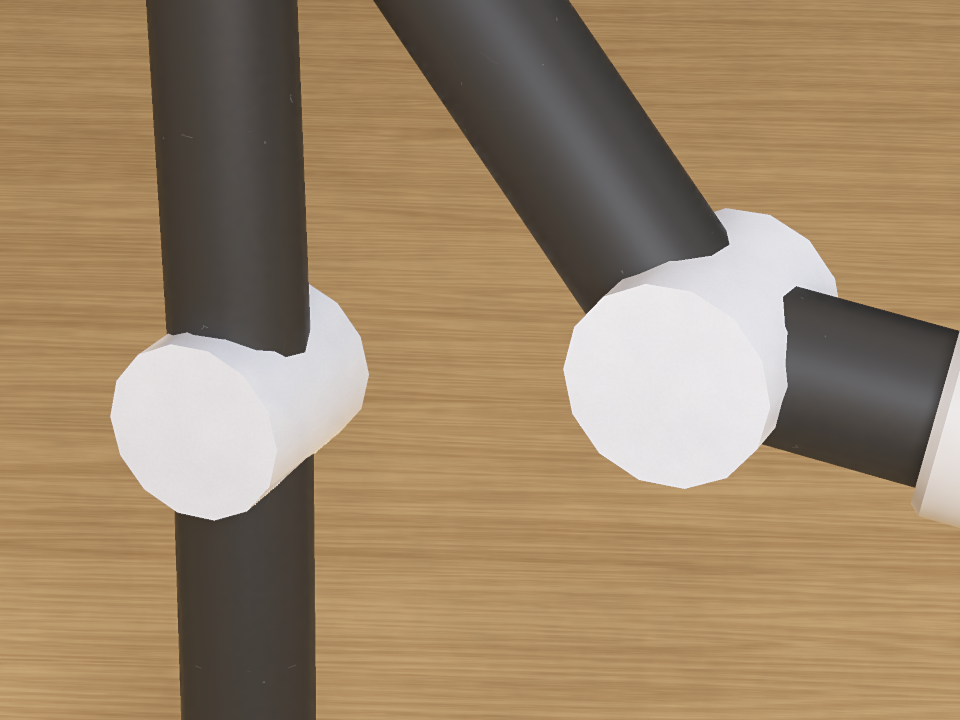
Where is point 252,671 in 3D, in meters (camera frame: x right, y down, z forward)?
(-0.079, 0.108, 0.955)

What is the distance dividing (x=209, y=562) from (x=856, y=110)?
0.997m

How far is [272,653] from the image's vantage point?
3.131 ft

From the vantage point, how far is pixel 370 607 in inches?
47.57

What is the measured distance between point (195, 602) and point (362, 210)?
729 millimetres

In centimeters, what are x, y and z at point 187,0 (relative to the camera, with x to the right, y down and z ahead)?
(-9.1, -11.2, 86.2)

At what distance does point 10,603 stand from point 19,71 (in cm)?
76.0

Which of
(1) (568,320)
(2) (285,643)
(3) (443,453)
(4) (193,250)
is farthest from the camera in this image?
(1) (568,320)

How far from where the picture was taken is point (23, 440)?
135.8cm

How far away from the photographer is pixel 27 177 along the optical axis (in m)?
1.701

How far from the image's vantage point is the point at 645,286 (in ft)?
2.549

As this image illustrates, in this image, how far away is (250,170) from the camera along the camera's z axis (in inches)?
34.77

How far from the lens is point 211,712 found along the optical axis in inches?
37.96

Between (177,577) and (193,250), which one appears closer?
(193,250)

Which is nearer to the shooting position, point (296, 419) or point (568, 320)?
point (296, 419)

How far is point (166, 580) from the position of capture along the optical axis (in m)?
1.228

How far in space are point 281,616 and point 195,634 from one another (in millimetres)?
31

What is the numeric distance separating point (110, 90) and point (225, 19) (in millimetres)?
1014

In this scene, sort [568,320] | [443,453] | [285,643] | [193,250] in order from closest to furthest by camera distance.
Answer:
[193,250]
[285,643]
[443,453]
[568,320]

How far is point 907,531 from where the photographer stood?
128.3cm

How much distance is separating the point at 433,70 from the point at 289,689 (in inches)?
10.09

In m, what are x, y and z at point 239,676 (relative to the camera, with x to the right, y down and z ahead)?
(-0.083, 0.109, 0.955)
